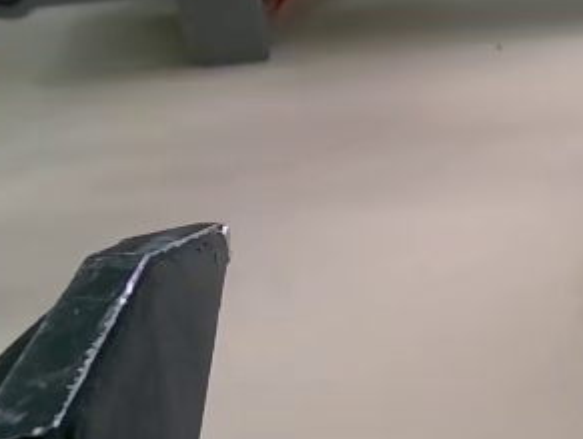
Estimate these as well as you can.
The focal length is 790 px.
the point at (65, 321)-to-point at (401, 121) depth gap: 295mm
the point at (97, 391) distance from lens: 66mm
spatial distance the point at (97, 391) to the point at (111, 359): 4mm
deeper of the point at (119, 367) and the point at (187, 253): the point at (187, 253)
